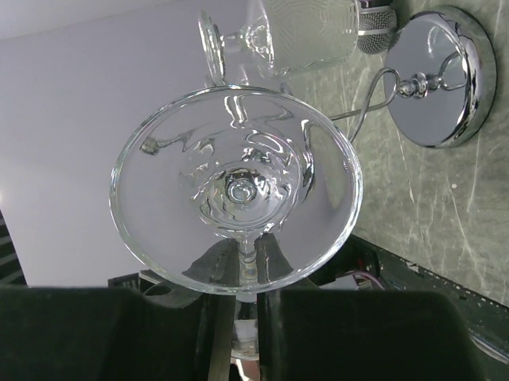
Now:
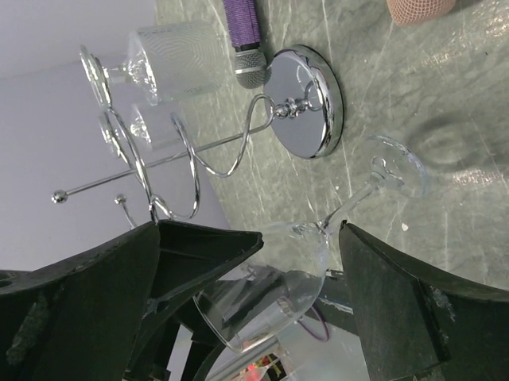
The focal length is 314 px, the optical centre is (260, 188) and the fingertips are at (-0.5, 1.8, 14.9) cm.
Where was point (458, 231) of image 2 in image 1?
out of view
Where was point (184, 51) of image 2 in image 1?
[309, 19]
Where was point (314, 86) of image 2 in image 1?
[458, 59]
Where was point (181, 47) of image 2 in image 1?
[307, 13]
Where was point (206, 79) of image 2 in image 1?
[329, 53]
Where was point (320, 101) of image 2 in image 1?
[464, 81]
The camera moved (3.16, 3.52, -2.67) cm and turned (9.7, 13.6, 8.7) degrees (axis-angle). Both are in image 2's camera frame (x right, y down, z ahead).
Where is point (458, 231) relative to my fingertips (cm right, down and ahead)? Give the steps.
In image 1: out of view, so can't triangulate
Estimated depth ≈ 28.9 cm
Right of the camera ≈ 18.5 cm
Down from the camera ≈ 4.0 cm
From the fingertips = (right, down, depth) - fingertips = (18.5, 4.0, 28.9) - (-0.5, 1.8, 14.9) = (19.0, 2.2, 14.0) cm
Would closing now pinch that exact spot? no
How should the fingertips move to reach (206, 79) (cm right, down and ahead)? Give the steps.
In image 1: (329, 53)
Lens distortion: small
Without the rotation = (329, 53) rotated by (-9.7, -13.6, -8.7) degrees = (236, 111)
Parallax in y = 111 - 79 = 32 px
Pixels from centre = 111 - 188 = -77 px
Depth = (focal length × move down - pixels from centre × move ahead) / parallax = (314 × 3.52 - (-77) × (-2.67)) / 32 = (1105.28 - 205.59) / 32 = 899.69 / 32 = 28.1 cm
Right of the camera = (x - centre x) × depth / focal length = (206 - 260) × 28.1 / 314 = -4.8 cm
Down from the camera = (y - centre y) × depth / focal length = (79 - 188) × 28.1 / 314 = -9.8 cm
From the fingertips = (right, down, depth) - fingertips = (-4.8, -9.8, 28.1) - (-0.5, 1.8, 14.9) = (-4.3, -11.6, 13.2) cm
Would closing now pinch that exact spot? no
